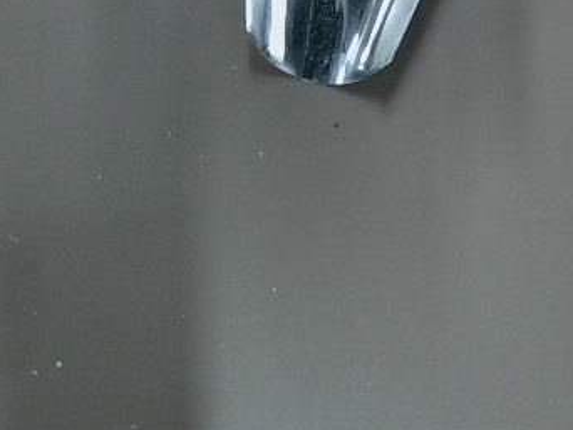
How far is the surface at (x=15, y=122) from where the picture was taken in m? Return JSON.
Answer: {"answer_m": 0.367}
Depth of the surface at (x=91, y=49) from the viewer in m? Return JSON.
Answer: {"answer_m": 0.366}
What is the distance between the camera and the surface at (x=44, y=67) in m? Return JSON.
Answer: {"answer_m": 0.366}
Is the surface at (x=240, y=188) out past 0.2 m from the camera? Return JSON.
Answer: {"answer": true}
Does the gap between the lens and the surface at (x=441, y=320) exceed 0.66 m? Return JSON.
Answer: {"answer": false}
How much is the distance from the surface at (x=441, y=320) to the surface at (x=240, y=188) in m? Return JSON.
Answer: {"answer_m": 0.112}
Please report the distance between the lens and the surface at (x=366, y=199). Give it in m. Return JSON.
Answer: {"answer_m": 0.363}
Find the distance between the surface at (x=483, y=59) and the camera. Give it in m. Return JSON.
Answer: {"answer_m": 0.360}
